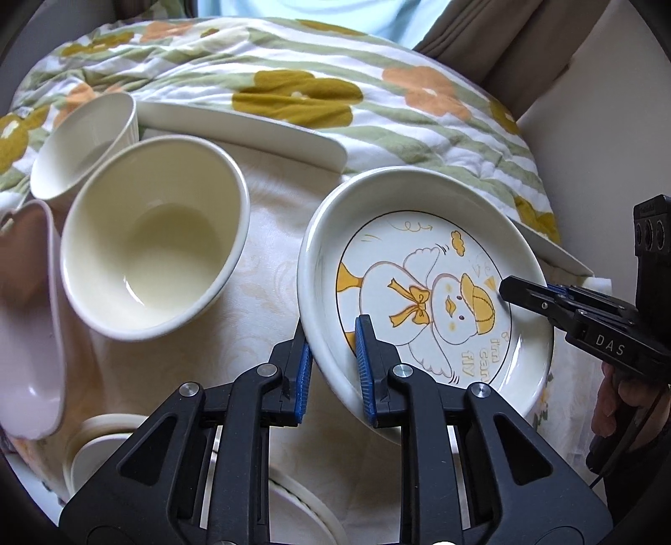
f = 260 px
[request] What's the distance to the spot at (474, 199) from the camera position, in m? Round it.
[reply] It's about 0.17 m away.
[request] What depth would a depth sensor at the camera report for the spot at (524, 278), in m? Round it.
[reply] That's 0.16 m.
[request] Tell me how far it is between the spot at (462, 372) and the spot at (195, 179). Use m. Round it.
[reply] Around 0.20 m.
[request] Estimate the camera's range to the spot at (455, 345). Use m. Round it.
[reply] Estimated at 0.14 m.
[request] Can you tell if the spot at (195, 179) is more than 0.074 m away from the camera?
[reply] Yes.
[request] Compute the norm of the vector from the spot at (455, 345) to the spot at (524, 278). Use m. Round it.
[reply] Estimated: 0.08 m.
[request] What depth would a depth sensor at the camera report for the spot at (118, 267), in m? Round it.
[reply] Somewhere near 0.13 m.
